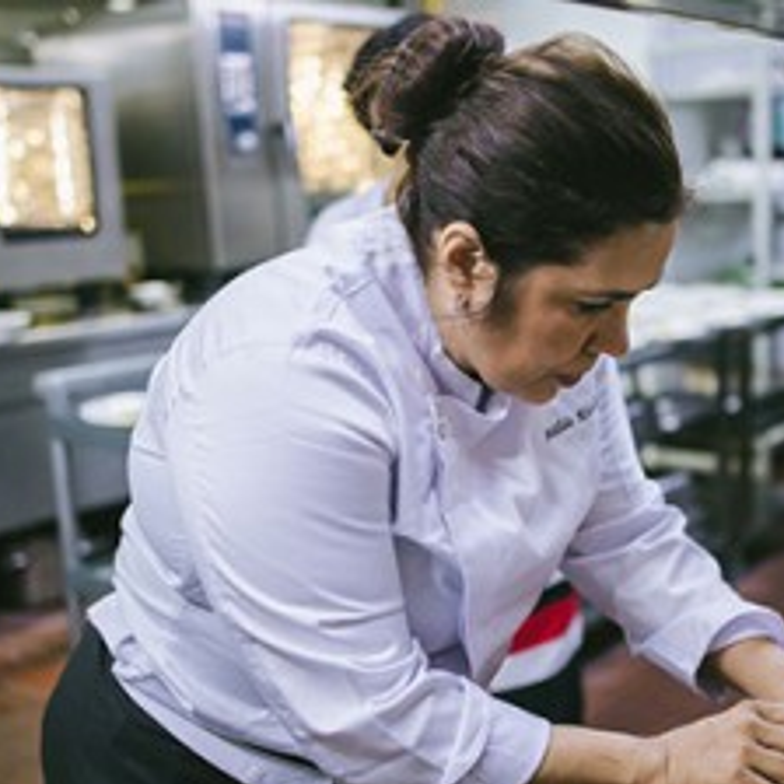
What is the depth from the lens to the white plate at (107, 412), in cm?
357.8
